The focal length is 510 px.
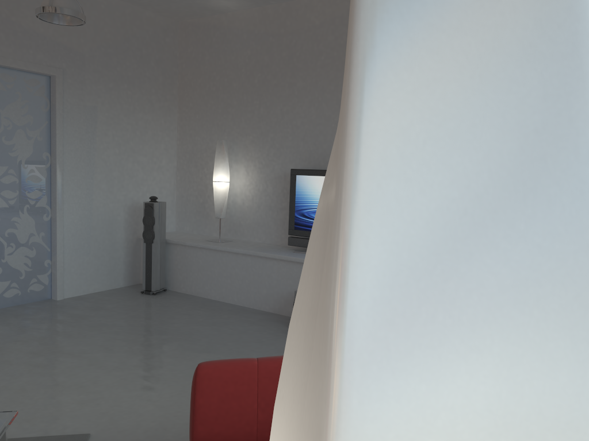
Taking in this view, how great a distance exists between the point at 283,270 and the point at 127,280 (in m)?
2.31

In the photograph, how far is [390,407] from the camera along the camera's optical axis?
28cm

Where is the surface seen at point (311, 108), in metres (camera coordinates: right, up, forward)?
(0.19, 1.28, 5.82)

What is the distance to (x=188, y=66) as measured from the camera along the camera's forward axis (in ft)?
22.4

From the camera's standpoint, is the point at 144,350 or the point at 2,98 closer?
the point at 144,350

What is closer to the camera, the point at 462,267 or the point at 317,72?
the point at 462,267

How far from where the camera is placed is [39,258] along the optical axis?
18.4ft

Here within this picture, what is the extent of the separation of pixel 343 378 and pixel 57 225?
5.98 m

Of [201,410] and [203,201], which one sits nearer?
[201,410]

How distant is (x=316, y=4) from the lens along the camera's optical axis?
5.71 m

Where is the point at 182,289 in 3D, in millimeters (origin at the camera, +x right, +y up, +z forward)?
(-1377, -853, 6278)

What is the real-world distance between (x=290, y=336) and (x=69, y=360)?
4.06 meters

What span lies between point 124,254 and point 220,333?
2.31 meters

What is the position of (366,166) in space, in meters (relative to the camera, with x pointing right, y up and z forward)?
(0.04, 0.03, 0.29)

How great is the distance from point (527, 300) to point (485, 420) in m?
0.07

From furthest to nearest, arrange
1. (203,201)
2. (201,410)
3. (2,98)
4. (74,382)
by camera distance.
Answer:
(203,201)
(2,98)
(74,382)
(201,410)

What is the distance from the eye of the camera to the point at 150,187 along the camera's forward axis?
671 cm

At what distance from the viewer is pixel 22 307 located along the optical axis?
5379mm

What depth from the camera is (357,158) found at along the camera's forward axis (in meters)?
0.29

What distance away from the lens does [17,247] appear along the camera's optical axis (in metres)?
5.40

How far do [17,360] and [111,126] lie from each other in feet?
10.3

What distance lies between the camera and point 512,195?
288 millimetres

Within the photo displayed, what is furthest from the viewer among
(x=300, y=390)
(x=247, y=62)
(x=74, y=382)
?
(x=247, y=62)
